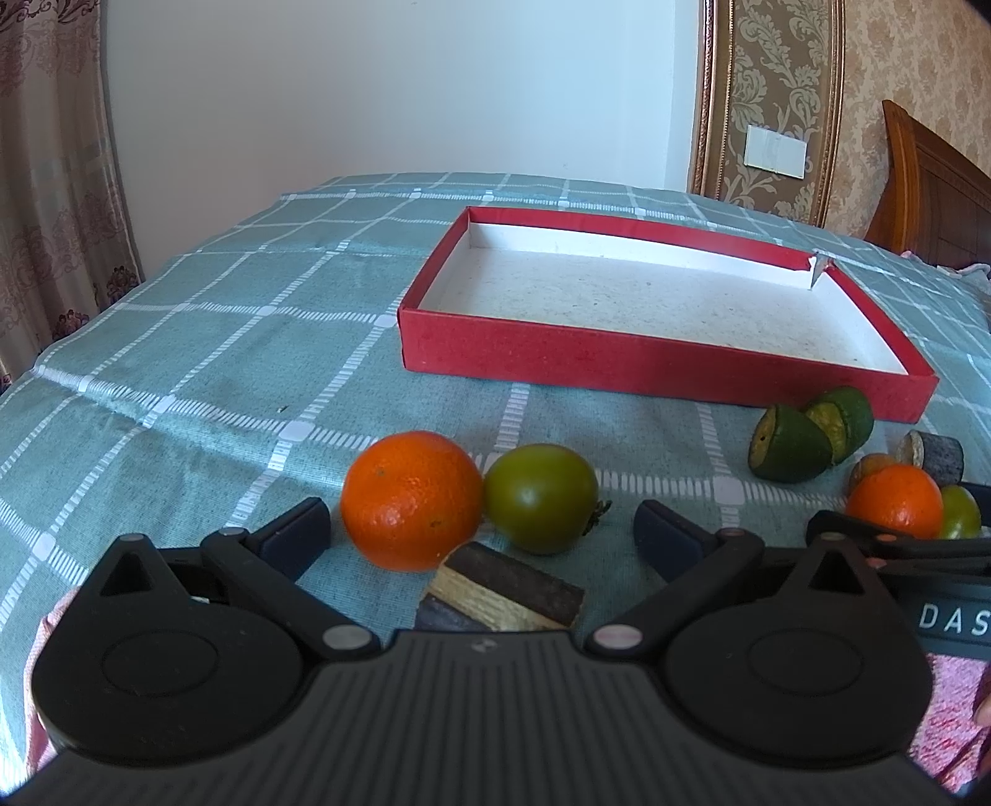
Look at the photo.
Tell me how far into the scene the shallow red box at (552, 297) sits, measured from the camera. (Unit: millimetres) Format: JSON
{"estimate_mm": 286}
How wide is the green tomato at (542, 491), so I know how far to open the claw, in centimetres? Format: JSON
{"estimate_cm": 3.4}
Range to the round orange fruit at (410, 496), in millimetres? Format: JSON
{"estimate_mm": 122}
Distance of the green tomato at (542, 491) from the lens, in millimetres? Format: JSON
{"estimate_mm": 130}
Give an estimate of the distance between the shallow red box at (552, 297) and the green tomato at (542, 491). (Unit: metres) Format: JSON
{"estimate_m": 0.181}
